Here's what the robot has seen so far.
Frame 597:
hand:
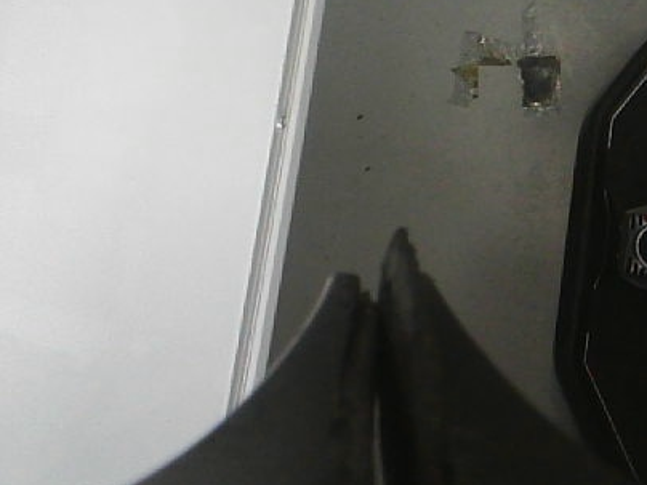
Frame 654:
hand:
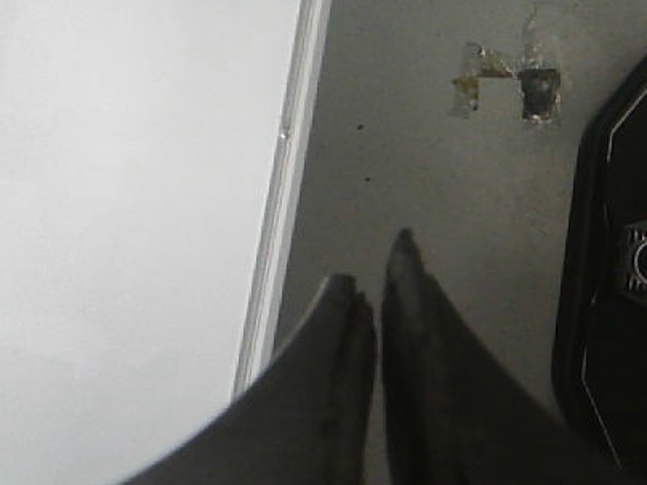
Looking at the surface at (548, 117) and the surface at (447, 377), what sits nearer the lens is the surface at (447, 377).
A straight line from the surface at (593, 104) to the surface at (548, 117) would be 2 in long.
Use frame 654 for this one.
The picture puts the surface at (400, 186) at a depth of 39 in.
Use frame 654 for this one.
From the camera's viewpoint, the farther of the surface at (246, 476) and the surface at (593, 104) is the surface at (593, 104).
